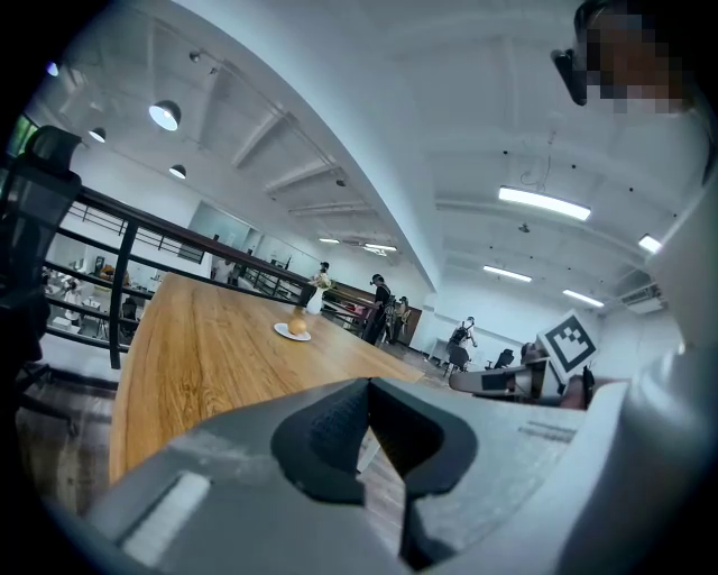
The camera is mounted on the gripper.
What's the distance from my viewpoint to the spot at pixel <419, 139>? The depth of the spot at pixel <419, 139> is 205.9 cm.
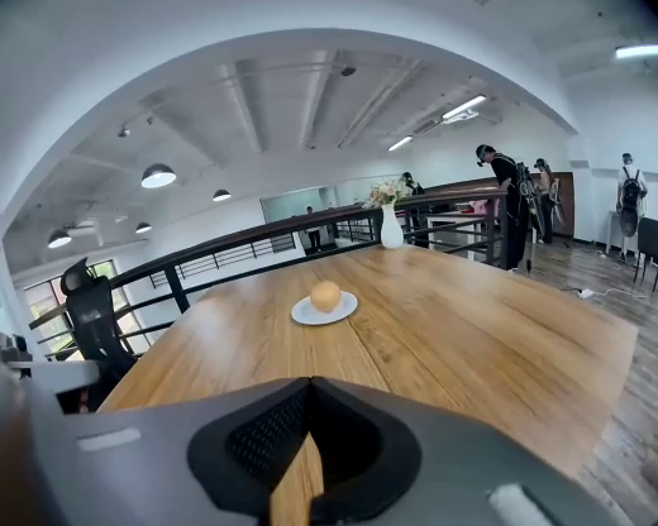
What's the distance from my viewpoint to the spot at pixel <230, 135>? The depth of the spot at pixel <230, 135> is 414.7 cm.
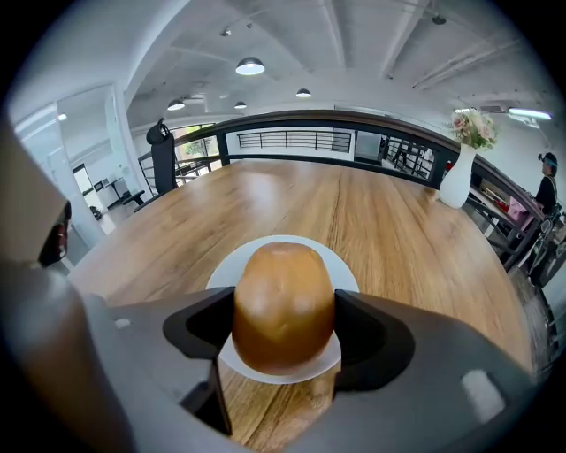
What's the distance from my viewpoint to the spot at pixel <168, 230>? The depth of the spot at pixel <168, 230> is 21.5 cm.
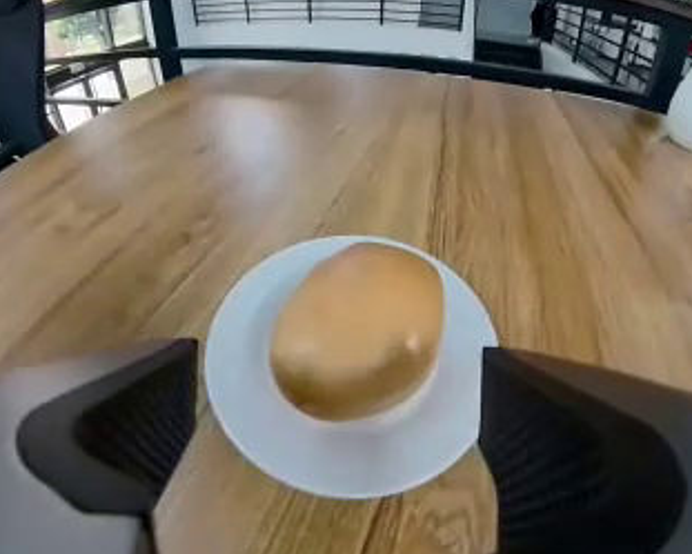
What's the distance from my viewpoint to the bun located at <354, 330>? The depth of the bun located at <354, 330> is 13.5 cm.
